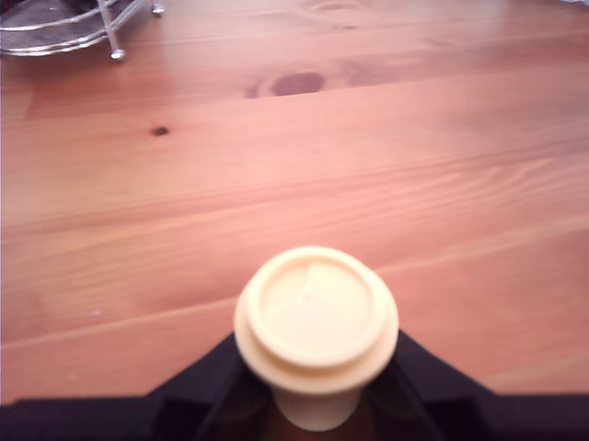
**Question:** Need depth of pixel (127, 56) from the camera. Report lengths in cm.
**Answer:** Around 29.2 cm.

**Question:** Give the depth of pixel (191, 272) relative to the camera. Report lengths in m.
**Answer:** Close to 0.154 m.

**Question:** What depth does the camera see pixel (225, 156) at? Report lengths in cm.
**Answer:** Looks like 20.7 cm.

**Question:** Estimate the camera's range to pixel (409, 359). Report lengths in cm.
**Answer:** Estimated at 8.9 cm.

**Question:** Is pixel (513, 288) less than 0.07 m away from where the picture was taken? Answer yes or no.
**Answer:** No.

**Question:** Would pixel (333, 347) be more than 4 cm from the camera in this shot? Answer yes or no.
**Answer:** Yes.

